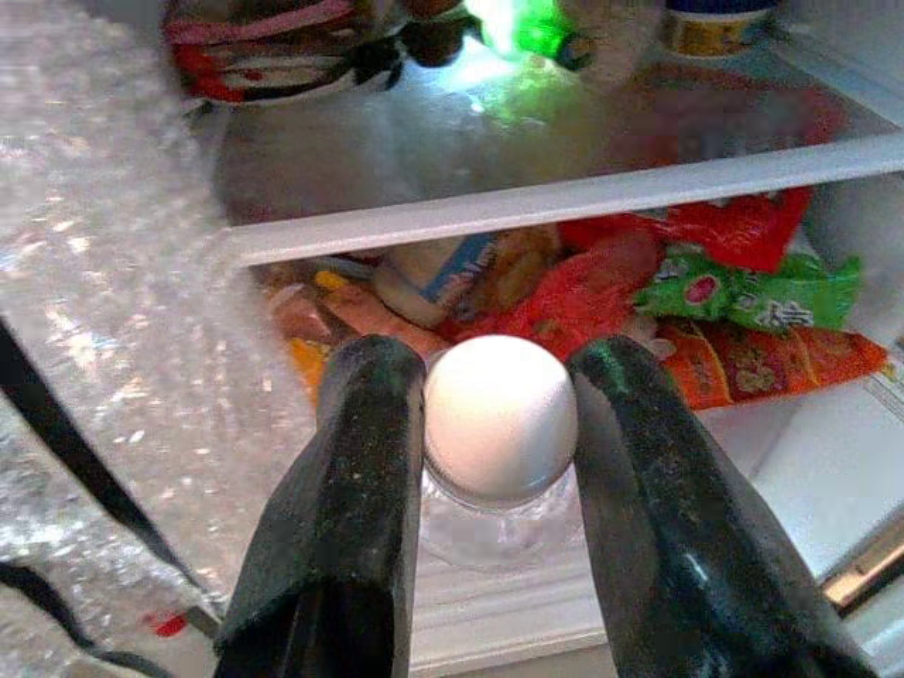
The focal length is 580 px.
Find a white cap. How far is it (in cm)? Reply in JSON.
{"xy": [500, 410], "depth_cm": 9.0}
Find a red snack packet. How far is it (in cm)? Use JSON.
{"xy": [726, 363], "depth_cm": 49.7}
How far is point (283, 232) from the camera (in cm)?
35.8
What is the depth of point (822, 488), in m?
0.59
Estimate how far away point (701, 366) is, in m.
0.49
